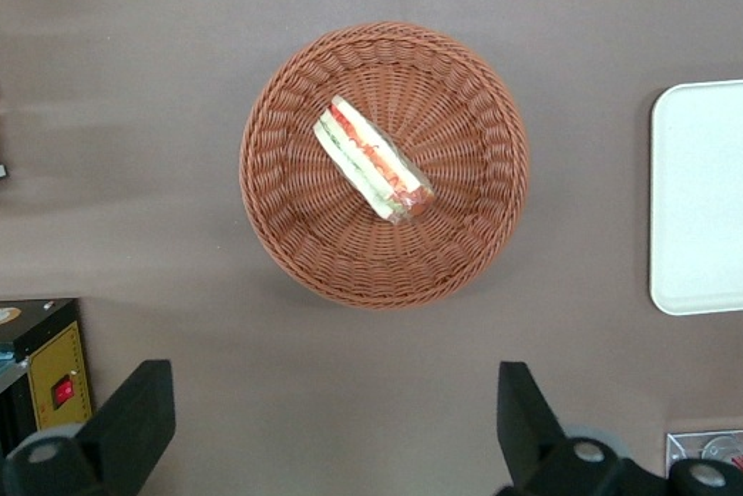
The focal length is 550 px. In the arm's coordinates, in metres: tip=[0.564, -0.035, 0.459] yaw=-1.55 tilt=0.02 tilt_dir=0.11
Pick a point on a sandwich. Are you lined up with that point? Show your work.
Sandwich: pixel (373, 161)
Going straight down, the gripper lands at: (366, 195)
Gap right in the image ≈ 0.008 m
Gap up in the image ≈ 0.029 m
Image right, in the arm's axes = (cos(yaw), sin(yaw)) = (cos(-1.55), sin(-1.55)) = (0.021, -1.000)
Image up, in the arm's axes = (-sin(yaw), cos(yaw)) = (1.000, 0.021)
Move = gap right × image right + gap up × image up = 0.008 × (0.021, -1.000) + 0.029 × (1.000, 0.021) = (0.029, -0.007) m
Goal = tip + move = (0.564, -0.035) + (0.029, -0.007) = (0.593, -0.042) m
Length of the move = √(0.029² + (-0.007)²) = 0.030 m
Lined up (within 0.02 m)? 0.030 ≥ 0.02, so no
